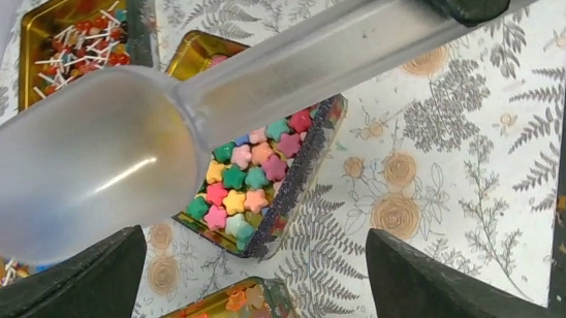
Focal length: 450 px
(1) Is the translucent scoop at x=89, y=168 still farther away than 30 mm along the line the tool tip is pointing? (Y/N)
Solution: N
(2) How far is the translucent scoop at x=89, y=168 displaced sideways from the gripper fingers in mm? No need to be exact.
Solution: left: 52 mm
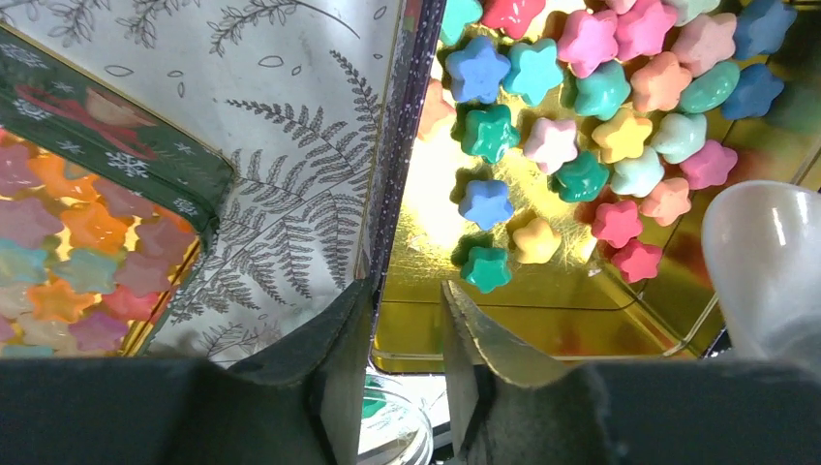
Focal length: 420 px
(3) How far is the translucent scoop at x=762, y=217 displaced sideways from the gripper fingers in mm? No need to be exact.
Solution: right: 100 mm
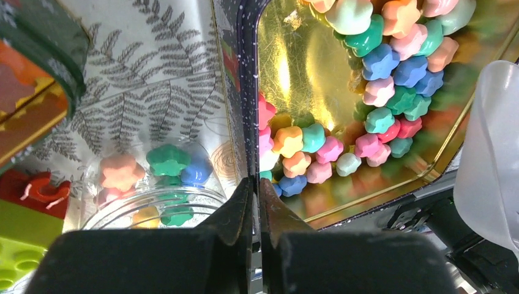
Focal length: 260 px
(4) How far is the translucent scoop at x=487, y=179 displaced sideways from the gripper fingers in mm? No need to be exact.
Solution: right: 127 mm
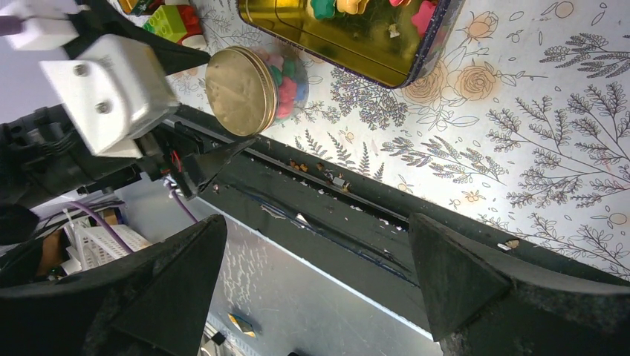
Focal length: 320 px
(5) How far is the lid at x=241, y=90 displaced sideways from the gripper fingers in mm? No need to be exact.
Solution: left: 70 mm
